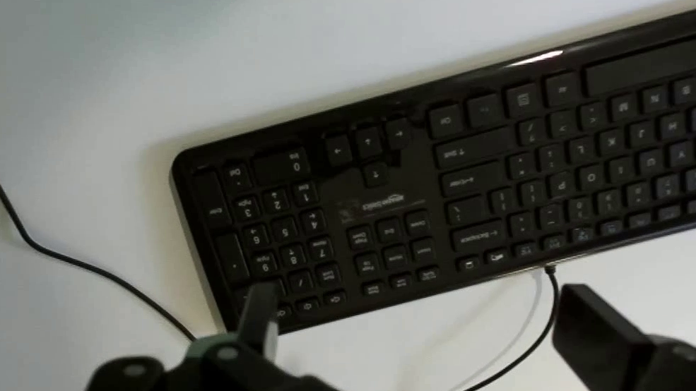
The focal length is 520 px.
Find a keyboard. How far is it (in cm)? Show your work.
Pixel: (576, 151)
Edges: (464, 73), (518, 272)
Span in the image = sqrt((518 - 464)^2 + (272 - 73)^2) = 206 px
Physical span: about 13.5 cm
Distance from the camera = focal length * physical span / span in the image = 520 * 13.5 / 206 = 34.1 cm
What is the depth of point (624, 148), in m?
0.32
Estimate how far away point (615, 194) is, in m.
0.33
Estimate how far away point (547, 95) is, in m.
0.31
